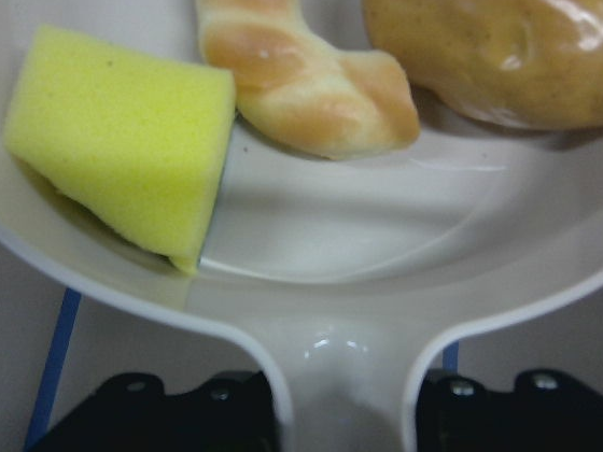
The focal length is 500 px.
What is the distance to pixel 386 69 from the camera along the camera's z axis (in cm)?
16.5

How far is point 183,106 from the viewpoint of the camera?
14.7 centimetres

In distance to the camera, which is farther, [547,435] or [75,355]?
[75,355]

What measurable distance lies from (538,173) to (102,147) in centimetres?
14.6

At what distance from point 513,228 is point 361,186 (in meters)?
0.05

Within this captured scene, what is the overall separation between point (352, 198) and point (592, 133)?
0.09 meters

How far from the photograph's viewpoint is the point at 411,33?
0.17 meters

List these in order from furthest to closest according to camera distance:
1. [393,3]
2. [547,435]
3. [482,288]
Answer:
[393,3], [482,288], [547,435]

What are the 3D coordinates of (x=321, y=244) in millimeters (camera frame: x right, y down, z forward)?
(7, 6, 173)

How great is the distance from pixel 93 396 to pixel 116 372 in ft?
0.58

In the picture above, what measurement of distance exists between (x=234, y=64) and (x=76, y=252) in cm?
7.5

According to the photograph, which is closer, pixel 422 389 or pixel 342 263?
pixel 422 389

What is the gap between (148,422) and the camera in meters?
0.10

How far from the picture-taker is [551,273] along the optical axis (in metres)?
0.14

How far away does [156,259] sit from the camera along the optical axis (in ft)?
0.51

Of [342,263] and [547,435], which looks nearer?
[547,435]

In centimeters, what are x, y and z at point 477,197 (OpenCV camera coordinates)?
(6.3, -1.0, 18.1)

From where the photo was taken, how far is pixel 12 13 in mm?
162

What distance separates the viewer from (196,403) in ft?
0.34

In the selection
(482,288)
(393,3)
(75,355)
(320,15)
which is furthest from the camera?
(75,355)

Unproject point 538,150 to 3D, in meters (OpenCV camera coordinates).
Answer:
(0.086, -0.028, 0.184)

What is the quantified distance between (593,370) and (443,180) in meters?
0.20

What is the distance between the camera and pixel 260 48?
0.16m
